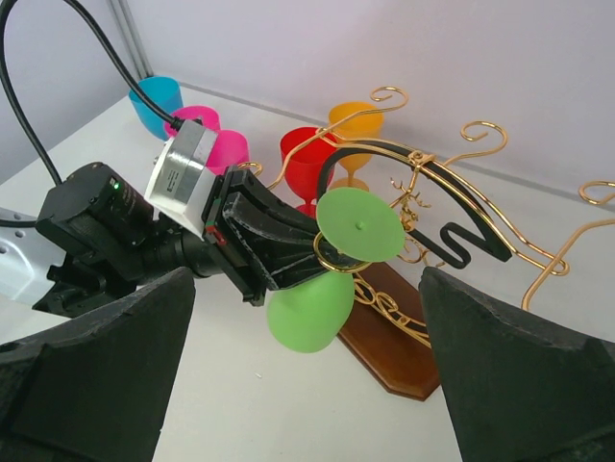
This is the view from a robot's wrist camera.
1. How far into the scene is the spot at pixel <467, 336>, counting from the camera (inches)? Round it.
4 inches
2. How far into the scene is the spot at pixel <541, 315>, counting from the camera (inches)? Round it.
21 inches
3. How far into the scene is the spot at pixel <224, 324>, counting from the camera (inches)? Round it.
21 inches
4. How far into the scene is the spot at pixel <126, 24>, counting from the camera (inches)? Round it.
35 inches
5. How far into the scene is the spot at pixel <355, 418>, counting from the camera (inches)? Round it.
18 inches
